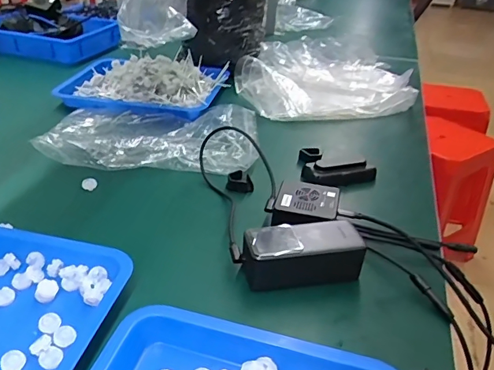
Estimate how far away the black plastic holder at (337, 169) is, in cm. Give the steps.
Edge pixels: (299, 162), (376, 169)
Actual size ≈ 12.5 cm
Size in the image = √((376 − 299)² + (169 − 162)²) = 77 px
Focal length ≈ 440 px
Depth = focal length × actual size ÷ size in the image = 440 × 12.5 ÷ 77 = 71.4 cm
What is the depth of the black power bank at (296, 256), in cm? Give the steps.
Edge pixels: (241, 261), (365, 247)
Actual size ≈ 14.2 cm
Size in the image = √((365 − 241)² + (261 − 247)²) = 125 px
Depth = focal length × actual size ÷ size in the image = 440 × 14.2 ÷ 125 = 50.0 cm
